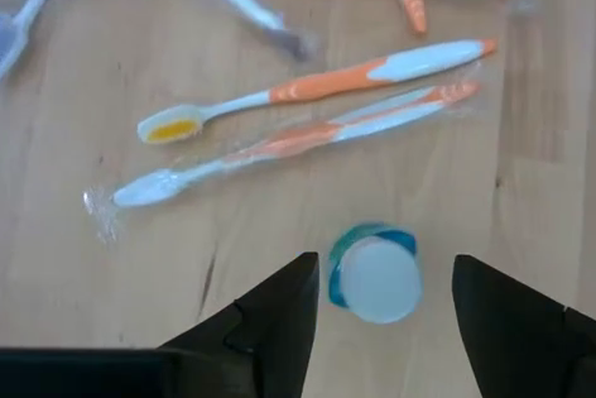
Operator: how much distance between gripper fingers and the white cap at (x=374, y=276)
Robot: roughly 0.5 cm
